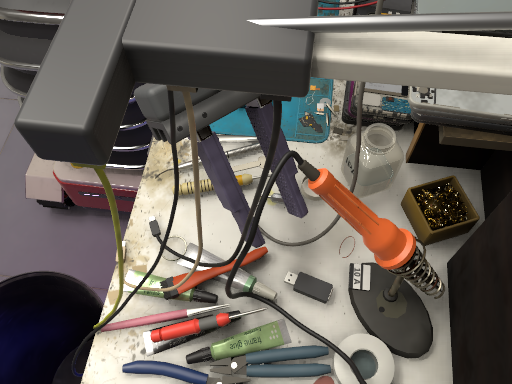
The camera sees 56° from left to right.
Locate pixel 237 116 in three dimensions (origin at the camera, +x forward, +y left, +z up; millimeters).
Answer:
(629, 24, 98)

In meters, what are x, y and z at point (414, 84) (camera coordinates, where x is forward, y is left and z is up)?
(0.188, -0.062, 0.042)

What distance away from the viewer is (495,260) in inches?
15.79

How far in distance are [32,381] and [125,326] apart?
775 mm

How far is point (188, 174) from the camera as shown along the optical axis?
0.591m

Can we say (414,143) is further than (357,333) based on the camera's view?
Yes

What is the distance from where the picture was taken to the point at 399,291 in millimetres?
502

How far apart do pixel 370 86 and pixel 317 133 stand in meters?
0.086

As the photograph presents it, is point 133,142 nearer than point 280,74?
No

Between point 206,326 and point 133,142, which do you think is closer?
point 206,326

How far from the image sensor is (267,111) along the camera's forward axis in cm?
43.8

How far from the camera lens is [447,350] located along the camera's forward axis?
48.3 cm

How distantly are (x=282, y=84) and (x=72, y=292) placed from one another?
901 millimetres

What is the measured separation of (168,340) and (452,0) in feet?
1.473

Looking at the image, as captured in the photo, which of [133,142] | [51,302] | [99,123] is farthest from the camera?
[133,142]

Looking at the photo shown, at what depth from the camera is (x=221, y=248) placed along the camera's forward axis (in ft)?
1.780

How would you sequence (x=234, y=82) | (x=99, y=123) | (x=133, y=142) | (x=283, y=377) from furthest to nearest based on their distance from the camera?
(x=133, y=142), (x=283, y=377), (x=234, y=82), (x=99, y=123)

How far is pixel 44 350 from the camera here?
112.9 cm

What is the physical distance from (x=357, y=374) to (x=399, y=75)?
32.8 cm

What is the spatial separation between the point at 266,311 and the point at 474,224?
0.243 meters

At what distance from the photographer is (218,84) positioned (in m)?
0.192

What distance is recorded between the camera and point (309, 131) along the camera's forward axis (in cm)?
61.5

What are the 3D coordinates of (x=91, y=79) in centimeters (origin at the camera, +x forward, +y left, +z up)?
(17.1, 5.8, 4.0)
